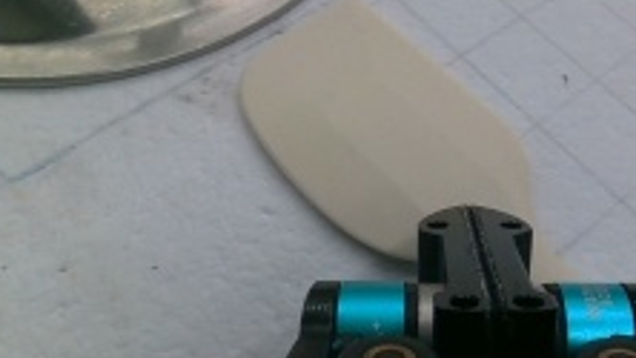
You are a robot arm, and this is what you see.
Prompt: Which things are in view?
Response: Beige spatula-like object, metal rim, black and blue gripper

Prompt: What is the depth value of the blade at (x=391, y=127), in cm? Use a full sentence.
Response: Looking through the camera, the blade at (x=391, y=127) is about 13 centimetres away.

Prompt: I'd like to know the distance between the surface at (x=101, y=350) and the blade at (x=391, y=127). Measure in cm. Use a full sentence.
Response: The vector from the surface at (x=101, y=350) to the blade at (x=391, y=127) has a length of 7 centimetres.

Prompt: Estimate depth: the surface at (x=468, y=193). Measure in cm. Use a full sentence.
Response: Relative to the camera, the surface at (x=468, y=193) sits at a depth of 12 centimetres.

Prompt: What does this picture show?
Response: A robot gripper is positioned over a flat, beige, spatula-like object lying on a pale surface, with part of a round metal object nearby.

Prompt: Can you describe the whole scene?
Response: A pale, slightly marked surface with thin grid lines fills the background, and a smooth beige object shaped like a spatula head lies across the middle. The curved rim of a shiny metal object shows at the top left. A black gripper with bright blue metallic parts reaches in from the bottom right.

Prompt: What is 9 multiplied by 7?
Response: Nine multiplied by seven is 63.

